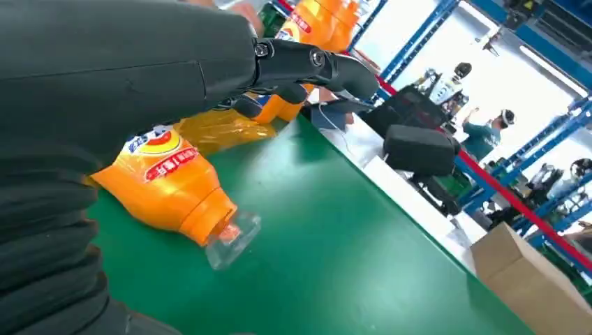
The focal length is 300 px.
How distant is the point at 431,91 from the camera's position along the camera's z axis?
4.13 metres

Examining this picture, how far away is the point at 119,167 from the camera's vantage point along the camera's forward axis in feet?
0.88

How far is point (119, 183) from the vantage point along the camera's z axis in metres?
0.27

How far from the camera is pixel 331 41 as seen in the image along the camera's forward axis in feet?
1.91

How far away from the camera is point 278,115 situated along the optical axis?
708 millimetres

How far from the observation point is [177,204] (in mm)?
269

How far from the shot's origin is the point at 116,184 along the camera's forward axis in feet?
0.89
